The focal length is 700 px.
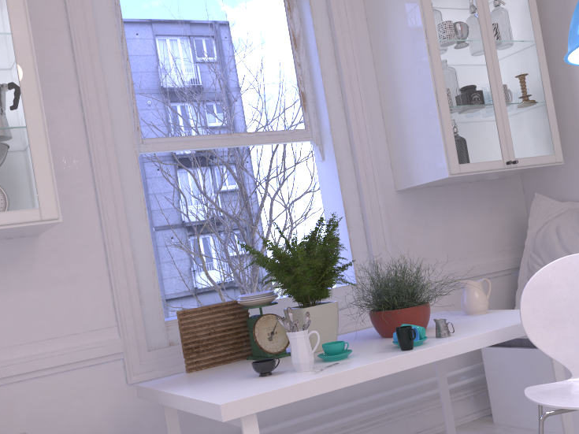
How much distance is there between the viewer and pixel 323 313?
2.61 meters

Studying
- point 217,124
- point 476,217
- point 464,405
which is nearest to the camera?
point 217,124

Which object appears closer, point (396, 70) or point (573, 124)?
point (396, 70)

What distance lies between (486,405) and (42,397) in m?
2.30

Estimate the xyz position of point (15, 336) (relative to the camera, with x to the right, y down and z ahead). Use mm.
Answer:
(-1038, 453, 2593)

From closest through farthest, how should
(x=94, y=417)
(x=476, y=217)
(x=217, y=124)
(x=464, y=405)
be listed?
(x=94, y=417) < (x=217, y=124) < (x=464, y=405) < (x=476, y=217)

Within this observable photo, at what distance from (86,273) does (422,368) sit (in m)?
1.78

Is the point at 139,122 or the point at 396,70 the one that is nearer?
the point at 139,122

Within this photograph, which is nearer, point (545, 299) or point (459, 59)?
point (545, 299)

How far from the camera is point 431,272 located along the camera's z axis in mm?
3673

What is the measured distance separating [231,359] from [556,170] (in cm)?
224

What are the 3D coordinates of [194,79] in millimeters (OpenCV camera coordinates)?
(-447, -644, 3293)

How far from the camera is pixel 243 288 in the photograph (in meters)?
5.15

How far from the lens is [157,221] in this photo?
647 cm

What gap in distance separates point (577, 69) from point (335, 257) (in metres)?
1.97

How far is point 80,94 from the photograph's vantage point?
9.34 ft

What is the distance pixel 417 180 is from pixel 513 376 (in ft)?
3.45

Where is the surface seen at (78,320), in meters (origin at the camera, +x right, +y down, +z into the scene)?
(-0.84, 0.41, 2.72)

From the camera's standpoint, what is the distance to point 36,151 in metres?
2.34

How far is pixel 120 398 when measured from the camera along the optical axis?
2.76 meters

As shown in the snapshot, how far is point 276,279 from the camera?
2.56 metres

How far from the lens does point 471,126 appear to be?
3.41 meters

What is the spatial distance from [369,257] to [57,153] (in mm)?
1598
